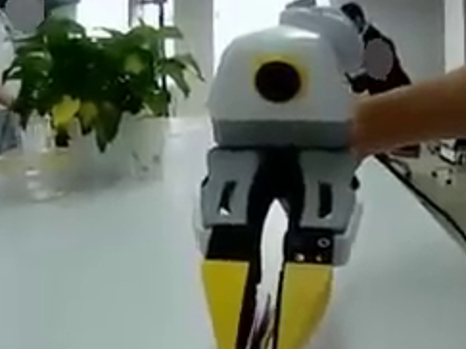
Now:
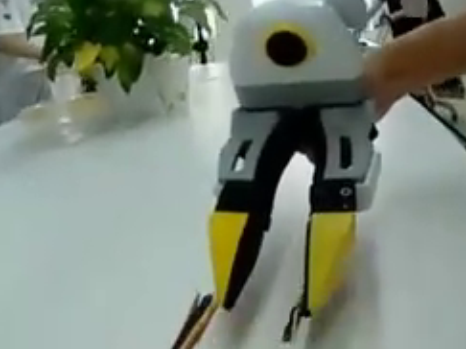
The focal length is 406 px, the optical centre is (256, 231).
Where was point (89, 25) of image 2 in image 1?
[67, 76]
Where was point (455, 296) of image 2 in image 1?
out of view
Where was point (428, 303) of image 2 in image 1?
out of view
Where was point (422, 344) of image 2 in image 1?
out of view
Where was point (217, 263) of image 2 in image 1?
moved
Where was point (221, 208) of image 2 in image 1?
moved
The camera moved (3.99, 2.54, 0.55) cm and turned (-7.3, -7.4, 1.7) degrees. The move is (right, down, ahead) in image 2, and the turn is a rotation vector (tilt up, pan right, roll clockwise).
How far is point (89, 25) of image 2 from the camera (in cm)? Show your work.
In image 1: (67, 76)
Lens distortion: too large to triangulate
Depth ≈ 60.5 cm
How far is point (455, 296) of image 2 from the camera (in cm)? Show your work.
In image 1: out of view, so can't triangulate
Depth ≈ 21.6 cm
